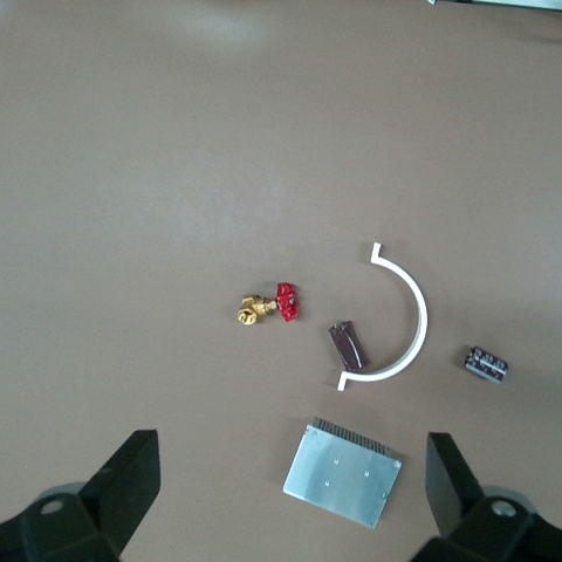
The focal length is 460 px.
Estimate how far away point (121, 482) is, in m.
0.122
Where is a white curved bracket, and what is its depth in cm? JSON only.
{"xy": [362, 377], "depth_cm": 58.9}
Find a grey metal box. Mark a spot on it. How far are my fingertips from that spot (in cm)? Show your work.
Where the fingertips would meet: pixel (292, 457), depth ~ 16.4 cm
Grey metal box: pixel (344, 473), depth ~ 58.5 cm
Forward = object depth - fingertip depth = 58.5 - 16.4 = 42.1 cm
Right of the fingertips ~ 4.1 cm
Down from the fingertips ~ 18.1 cm
Distance = sqrt(forward**2 + right**2 + down**2) = sqrt(42.1**2 + 4.1**2 + 18.1**2) = 46.0 cm
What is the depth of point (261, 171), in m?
0.607
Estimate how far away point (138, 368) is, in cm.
63.9
